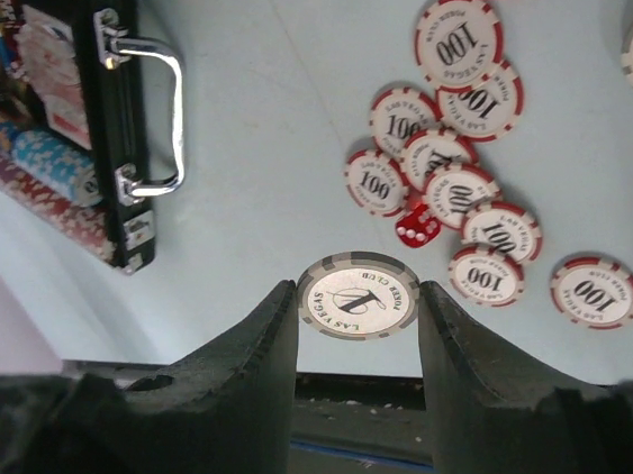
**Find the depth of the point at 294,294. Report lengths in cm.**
13.3 centimeters

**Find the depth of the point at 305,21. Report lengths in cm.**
24.2 centimeters

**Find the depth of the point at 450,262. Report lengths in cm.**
26.2 centimeters

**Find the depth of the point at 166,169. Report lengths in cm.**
37.2 centimeters

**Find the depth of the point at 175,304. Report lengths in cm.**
47.2 centimeters

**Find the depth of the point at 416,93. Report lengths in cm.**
22.3 centimeters

